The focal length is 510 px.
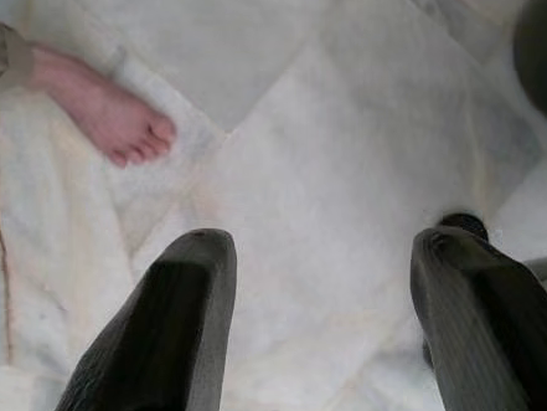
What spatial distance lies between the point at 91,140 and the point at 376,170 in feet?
1.269

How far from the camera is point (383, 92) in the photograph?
62.8cm

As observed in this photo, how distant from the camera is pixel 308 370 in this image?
2.092 feet

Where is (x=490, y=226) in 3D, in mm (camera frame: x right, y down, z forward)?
(265, 25, 605)

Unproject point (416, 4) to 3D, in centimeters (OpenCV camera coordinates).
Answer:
(18.0, -25.3, 62.8)

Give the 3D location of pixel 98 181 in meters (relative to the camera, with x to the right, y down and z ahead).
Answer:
(-0.242, -0.033, 0.709)

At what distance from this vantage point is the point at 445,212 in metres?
0.609

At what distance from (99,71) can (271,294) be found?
0.392 metres

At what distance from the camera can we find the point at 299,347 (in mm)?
638

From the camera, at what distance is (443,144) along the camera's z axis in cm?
61.4

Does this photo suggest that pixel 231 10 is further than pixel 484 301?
Yes

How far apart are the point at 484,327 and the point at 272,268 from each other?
58.3 cm

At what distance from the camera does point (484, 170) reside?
60.5cm

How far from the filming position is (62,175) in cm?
72.1

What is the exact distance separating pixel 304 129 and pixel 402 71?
0.466ft

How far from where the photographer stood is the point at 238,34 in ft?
2.172

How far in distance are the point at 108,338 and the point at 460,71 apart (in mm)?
632

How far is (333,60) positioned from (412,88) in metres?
0.106

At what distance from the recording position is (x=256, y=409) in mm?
650

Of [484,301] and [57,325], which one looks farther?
[57,325]
